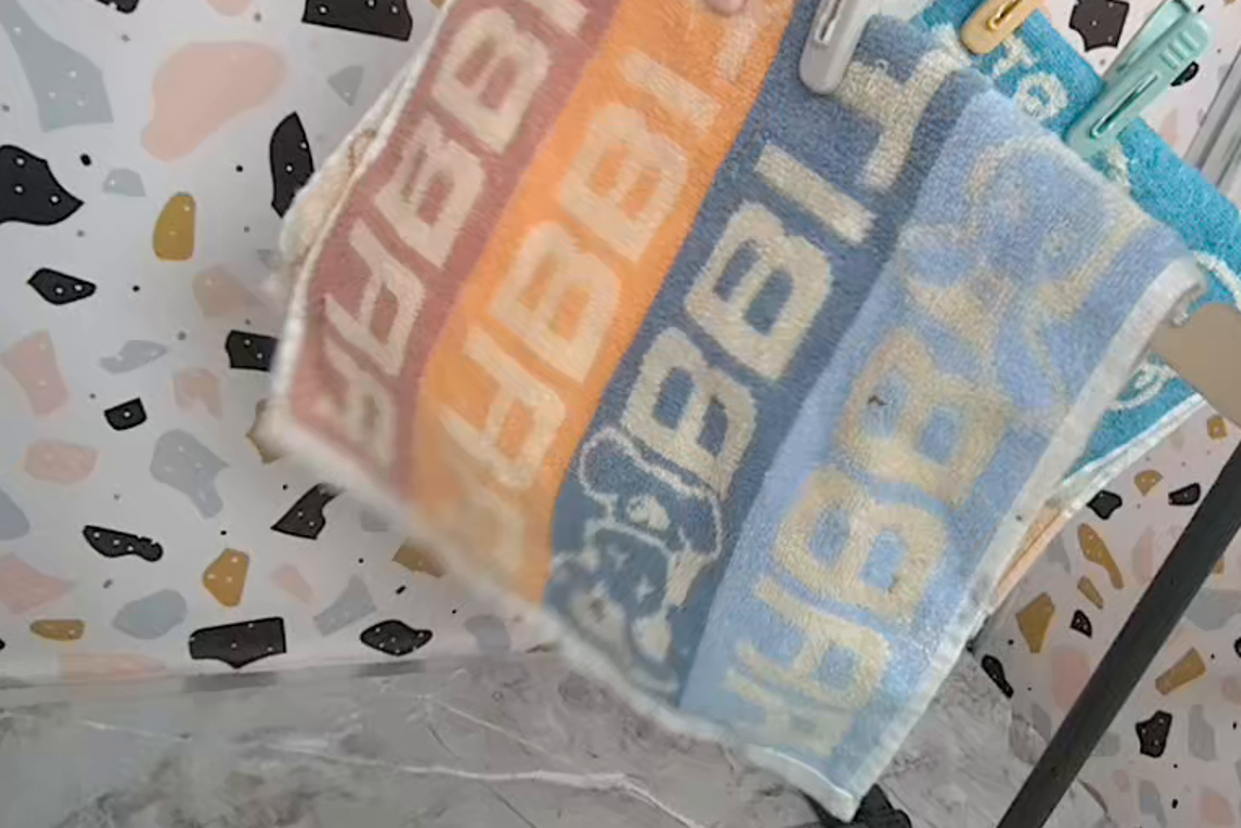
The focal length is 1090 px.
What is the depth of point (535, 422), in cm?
31.2
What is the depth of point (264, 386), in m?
0.60
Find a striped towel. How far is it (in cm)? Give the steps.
Location: (719, 339)
Edge pixels: (385, 98), (1024, 524)
Apparent span = √((1024 − 385)² + (524 − 98)²) = 768 px
Physical span ≈ 21.0 cm
Depth = focal length × physical span ÷ apparent span = 1090 × 21.0 ÷ 768 = 29.8 cm
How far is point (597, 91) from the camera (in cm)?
29.5
